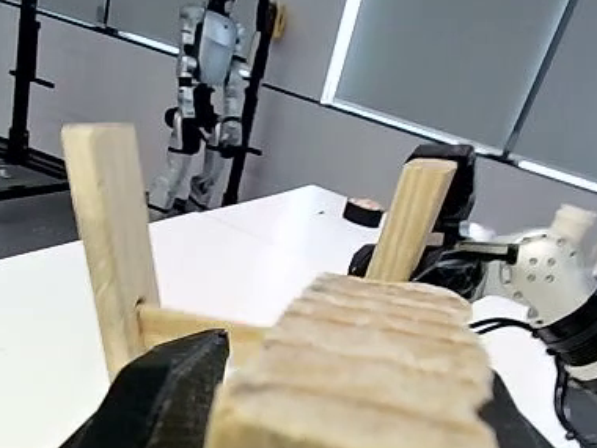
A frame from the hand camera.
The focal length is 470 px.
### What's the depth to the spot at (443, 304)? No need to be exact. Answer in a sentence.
From the lens, the spot at (443, 304) is about 0.09m away.

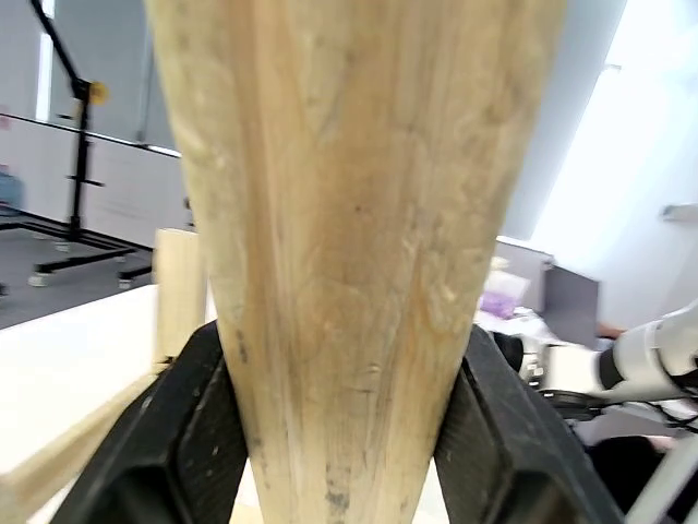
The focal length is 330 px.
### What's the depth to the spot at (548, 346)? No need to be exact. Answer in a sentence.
From the lens, the spot at (548, 346) is about 0.41m away.

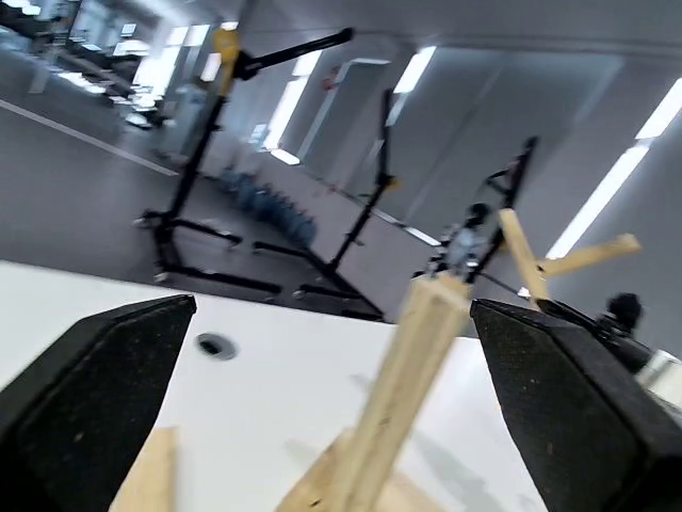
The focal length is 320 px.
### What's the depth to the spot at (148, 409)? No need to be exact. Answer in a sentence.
From the lens, the spot at (148, 409) is about 0.08m away.

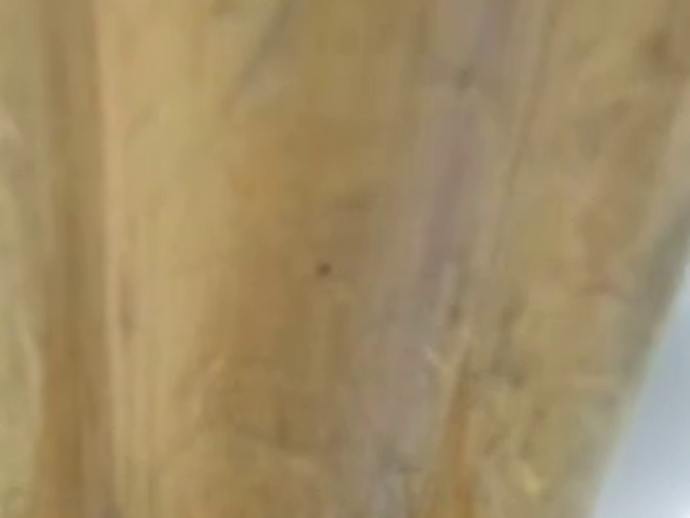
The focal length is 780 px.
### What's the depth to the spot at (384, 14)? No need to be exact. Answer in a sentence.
From the lens, the spot at (384, 14) is about 0.04m away.

